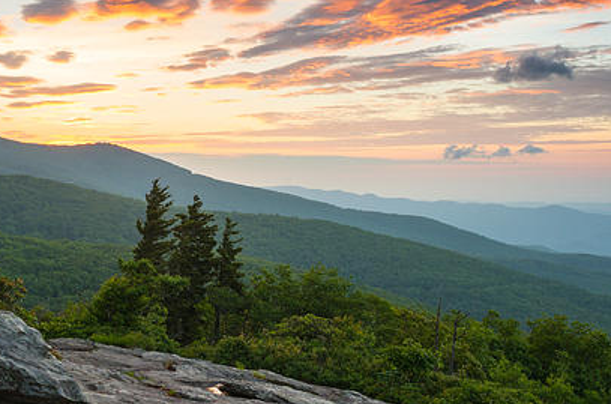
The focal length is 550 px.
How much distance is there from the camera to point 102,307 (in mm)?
40756

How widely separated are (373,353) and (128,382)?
68.8 ft

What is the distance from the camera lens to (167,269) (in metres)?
64.7

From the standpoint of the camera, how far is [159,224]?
68.4 meters

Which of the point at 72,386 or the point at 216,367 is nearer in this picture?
the point at 72,386

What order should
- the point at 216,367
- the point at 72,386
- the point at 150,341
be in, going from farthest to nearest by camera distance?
the point at 150,341
the point at 216,367
the point at 72,386

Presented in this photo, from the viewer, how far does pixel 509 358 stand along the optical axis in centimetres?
6213

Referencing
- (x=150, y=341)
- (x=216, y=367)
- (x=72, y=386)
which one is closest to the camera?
(x=72, y=386)

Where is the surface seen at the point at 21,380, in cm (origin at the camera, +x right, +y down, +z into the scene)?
(-611, 391, 1084)

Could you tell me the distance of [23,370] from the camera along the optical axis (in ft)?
35.9

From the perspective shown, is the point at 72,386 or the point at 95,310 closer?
the point at 72,386

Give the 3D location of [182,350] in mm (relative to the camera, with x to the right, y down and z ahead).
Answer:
(-8499, 9977, 36223)

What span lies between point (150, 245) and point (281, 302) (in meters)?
17.4

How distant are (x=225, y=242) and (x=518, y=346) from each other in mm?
32616

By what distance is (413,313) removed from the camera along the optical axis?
73.2 metres

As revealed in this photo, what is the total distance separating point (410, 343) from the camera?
36868 millimetres

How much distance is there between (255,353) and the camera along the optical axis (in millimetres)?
34692

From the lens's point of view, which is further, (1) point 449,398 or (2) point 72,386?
(1) point 449,398

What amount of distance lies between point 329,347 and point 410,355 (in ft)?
22.0

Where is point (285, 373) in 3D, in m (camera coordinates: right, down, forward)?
(-1.64, 10.12, 33.82)

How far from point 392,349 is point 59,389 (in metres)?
26.9

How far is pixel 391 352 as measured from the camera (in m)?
36.1

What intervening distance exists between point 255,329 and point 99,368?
140 ft
